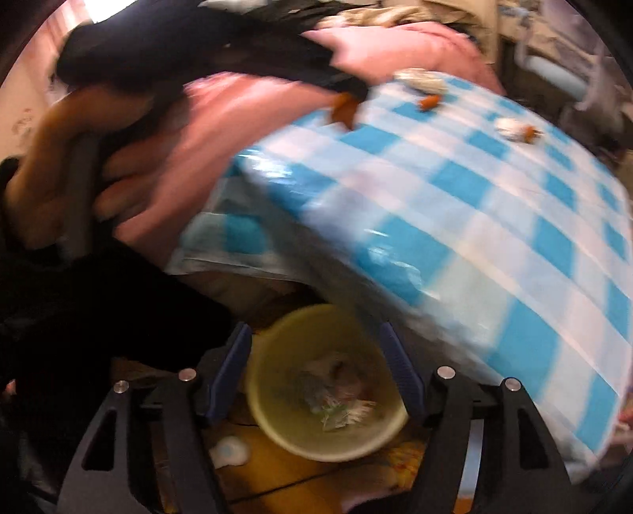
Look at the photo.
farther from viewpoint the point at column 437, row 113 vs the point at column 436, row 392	the point at column 437, row 113
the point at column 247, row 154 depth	10.0 in
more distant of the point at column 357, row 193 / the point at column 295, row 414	the point at column 295, row 414
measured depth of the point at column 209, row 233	11.5 in
